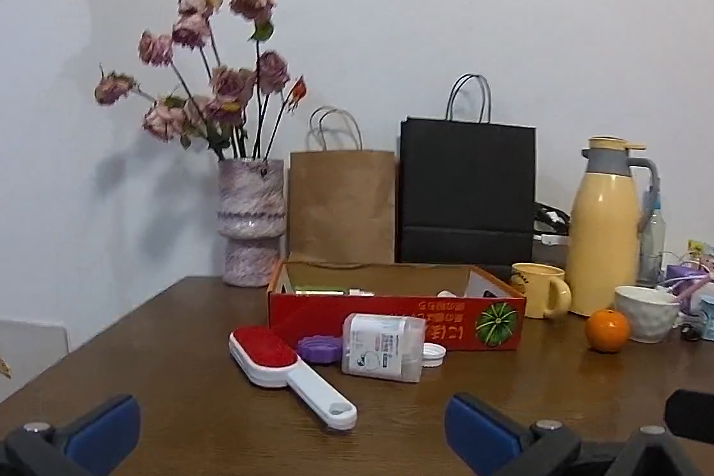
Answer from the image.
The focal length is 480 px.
How wide do my fingers need to spread to hold the small white bottle @ (380, 345)? Answer in millimetres. No need to be exact. Just the number.
Answer:
83
distance the purple round ridged disc @ (316, 348) and the black paper bag @ (466, 188)
Answer in millimetres. No need to be exact. Just the number.
Answer:
471
How far is it from the cardboard box @ (484, 319) over to the small white bottle @ (380, 345)? Answer in millimetres. No need to be exact. Just the number.
Answer:
171
